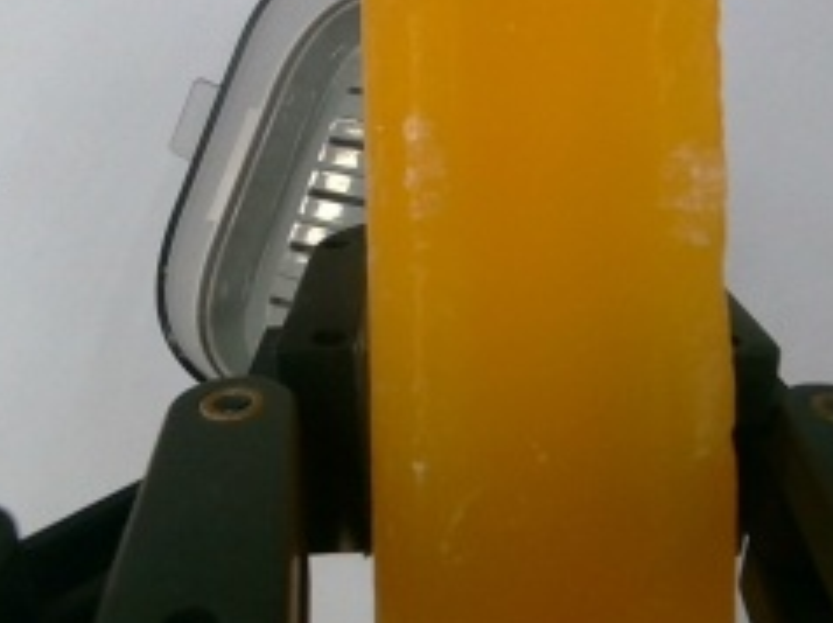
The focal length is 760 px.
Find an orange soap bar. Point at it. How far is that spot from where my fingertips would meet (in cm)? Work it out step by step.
Where the fingertips would meet: pixel (478, 275), depth ≈ 10.8 cm
Orange soap bar: pixel (544, 117), depth ≈ 7.3 cm
Forward = object depth − fingertip depth = 7.3 − 10.8 = -3.5 cm
Right of the fingertips ≈ 0.5 cm
Down from the fingertips ≈ -1.4 cm
Straight-line distance = √(forward² + right² + down²) = √((-3.5)² + 0.5² + (-1.4)²) = 3.8 cm
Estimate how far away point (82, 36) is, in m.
0.27
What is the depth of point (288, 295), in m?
0.21
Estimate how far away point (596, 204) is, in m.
0.07
